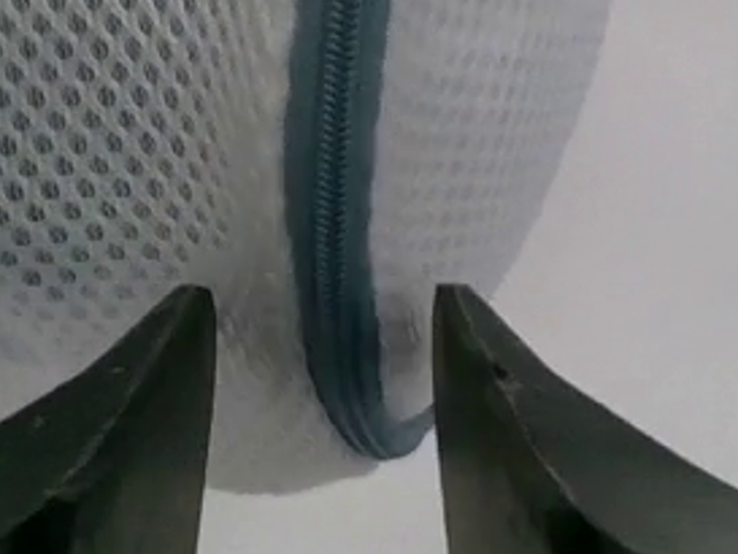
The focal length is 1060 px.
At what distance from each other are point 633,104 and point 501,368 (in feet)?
0.931

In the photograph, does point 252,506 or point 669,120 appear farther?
point 669,120

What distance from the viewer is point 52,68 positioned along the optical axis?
13.7 cm

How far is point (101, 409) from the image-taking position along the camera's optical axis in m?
0.100

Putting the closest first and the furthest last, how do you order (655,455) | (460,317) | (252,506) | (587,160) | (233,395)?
(655,455) → (460,317) → (233,395) → (252,506) → (587,160)

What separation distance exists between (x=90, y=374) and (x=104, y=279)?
1.74 inches

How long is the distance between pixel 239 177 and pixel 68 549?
7.5 centimetres

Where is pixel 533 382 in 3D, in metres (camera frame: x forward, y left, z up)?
(0.111, -0.017, -0.011)

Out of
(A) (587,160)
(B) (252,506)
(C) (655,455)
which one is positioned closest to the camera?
(C) (655,455)

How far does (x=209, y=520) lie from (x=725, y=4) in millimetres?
264

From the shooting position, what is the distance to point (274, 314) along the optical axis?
0.474 feet

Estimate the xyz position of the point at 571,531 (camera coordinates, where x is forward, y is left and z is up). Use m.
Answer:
(0.073, -0.014, -0.017)

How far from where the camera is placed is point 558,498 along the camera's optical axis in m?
0.081

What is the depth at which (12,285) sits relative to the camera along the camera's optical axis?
0.518 ft

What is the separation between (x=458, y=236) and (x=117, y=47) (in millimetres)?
58

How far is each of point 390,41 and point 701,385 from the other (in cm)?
34.0

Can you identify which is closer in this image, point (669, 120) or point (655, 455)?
point (655, 455)

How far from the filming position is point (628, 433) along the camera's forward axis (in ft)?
0.320

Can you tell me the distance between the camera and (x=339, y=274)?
13.5 cm

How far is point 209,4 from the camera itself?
12.6cm

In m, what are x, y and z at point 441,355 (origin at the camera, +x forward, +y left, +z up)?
(0.130, -0.009, -0.009)

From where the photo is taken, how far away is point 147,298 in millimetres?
153

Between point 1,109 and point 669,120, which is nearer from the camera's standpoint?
point 1,109
